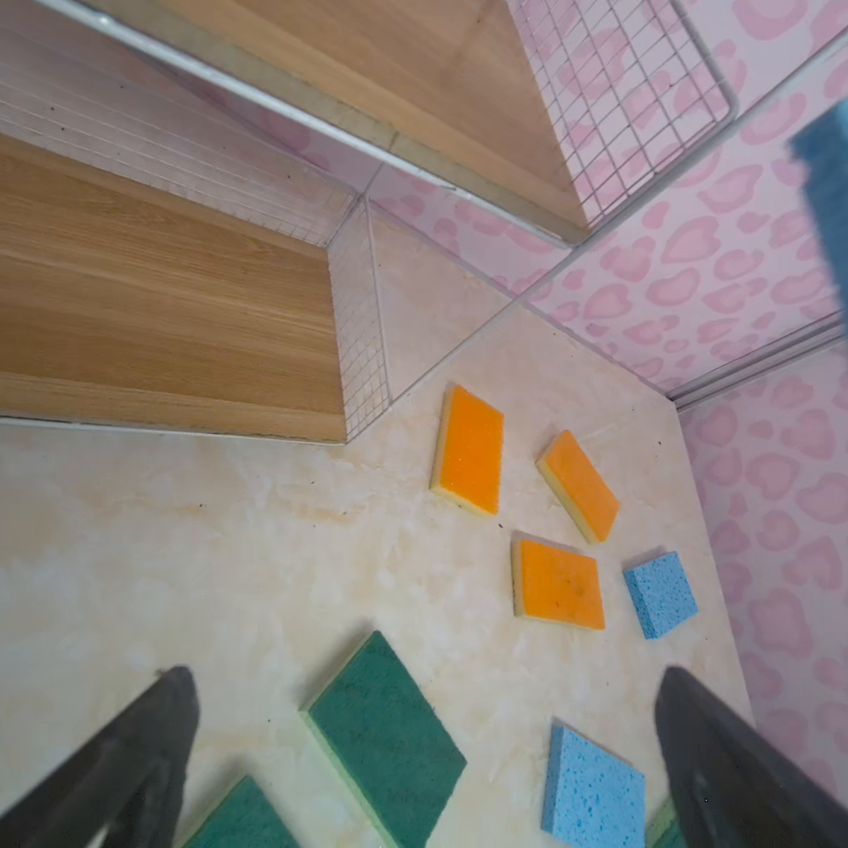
Operator: Compared to the blue sponge at pixel column 597, row 787, is the green sponge at pixel column 380, row 731 more to the left or to the right in this photo?
Robot: left
Operator: Direction check: does moving the orange sponge at pixel column 465, row 478 to the blue sponge at pixel column 597, row 787 mean going left or right in the image?
Robot: right
Operator: To get the green sponge at pixel column 380, row 731 to the orange sponge at pixel column 465, row 478, which way does it have to go in the frame: down or up?
Robot: up
Operator: Does 40 centimeters of forward motion overshoot the blue sponge at pixel column 597, row 787, in terms of where the gripper's fingertips end up? True or false?
Robot: true
